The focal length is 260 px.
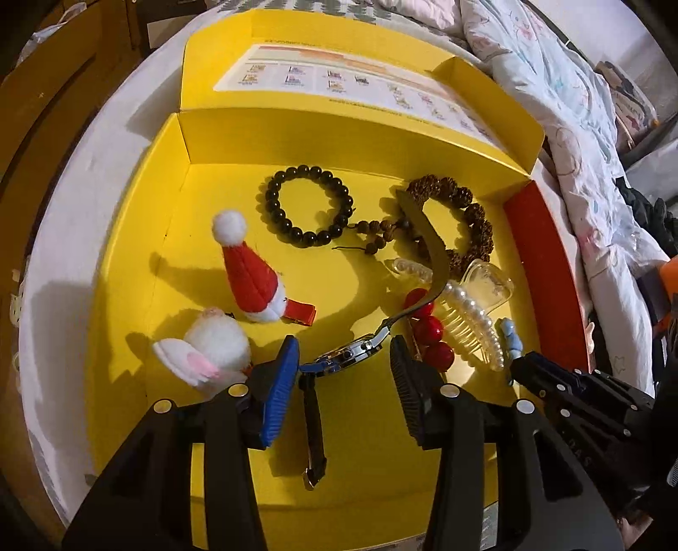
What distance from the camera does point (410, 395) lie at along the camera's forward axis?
0.079 m

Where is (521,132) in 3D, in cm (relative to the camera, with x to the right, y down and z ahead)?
(20.0, -15.9, 20.7)

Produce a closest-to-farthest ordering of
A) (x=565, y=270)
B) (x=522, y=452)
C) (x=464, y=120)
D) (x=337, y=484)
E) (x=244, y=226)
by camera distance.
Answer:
(x=522, y=452) < (x=244, y=226) < (x=337, y=484) < (x=565, y=270) < (x=464, y=120)

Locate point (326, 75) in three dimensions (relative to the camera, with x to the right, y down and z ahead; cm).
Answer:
(-1.4, -18.9, 19.4)

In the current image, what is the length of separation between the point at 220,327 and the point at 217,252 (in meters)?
0.068

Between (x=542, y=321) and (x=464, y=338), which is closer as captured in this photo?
(x=464, y=338)

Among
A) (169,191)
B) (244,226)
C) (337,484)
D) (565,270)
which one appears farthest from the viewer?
(565,270)

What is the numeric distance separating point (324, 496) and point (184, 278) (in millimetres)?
164

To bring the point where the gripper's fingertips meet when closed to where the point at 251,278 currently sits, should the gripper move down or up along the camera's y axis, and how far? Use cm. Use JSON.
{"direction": "up", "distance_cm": 3.4}

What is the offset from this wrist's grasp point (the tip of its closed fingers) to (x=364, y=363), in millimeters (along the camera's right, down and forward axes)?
(15, 18, 24)

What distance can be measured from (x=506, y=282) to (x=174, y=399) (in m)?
0.225

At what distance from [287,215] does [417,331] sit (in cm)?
11.8

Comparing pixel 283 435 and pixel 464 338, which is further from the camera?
pixel 464 338

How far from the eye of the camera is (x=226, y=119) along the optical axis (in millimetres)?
150

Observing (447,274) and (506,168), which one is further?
(506,168)

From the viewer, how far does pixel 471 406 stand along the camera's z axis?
0.214 ft

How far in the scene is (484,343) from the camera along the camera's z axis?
0.160 m

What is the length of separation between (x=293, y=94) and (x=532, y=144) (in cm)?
24.0

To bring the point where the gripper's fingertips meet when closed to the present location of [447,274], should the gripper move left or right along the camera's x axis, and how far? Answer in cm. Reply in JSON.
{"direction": "right", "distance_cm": 5.9}

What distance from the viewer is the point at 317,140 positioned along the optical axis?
17.9 cm

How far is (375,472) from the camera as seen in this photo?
0.426ft

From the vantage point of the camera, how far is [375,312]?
0.552 ft

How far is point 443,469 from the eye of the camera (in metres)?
0.047

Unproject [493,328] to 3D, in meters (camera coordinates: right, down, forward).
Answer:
(0.102, 0.035, 0.153)

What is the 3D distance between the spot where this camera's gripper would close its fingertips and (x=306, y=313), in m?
0.032

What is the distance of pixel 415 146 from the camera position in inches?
7.35

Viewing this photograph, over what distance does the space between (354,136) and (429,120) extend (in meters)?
0.076
